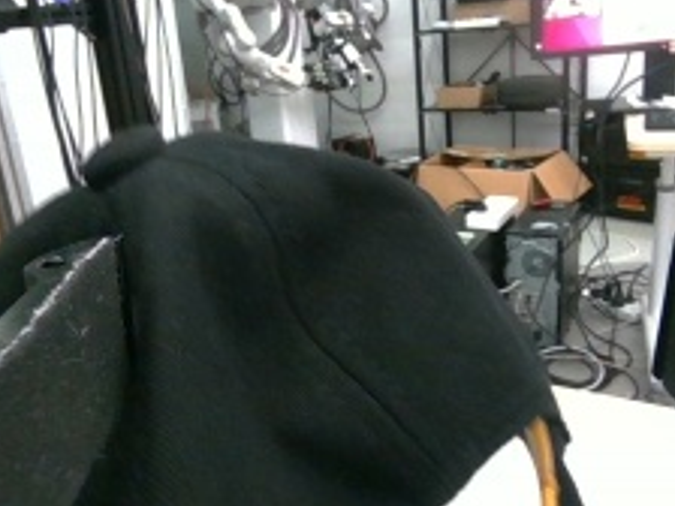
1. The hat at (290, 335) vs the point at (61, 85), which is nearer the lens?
the hat at (290, 335)
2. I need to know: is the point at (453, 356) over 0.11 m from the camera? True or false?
true
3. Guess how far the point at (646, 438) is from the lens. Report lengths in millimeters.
431 mm
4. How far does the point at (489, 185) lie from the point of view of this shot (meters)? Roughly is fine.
2.44 m
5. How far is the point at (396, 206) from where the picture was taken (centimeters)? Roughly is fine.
15 cm
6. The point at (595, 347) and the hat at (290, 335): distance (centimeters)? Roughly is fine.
187 cm
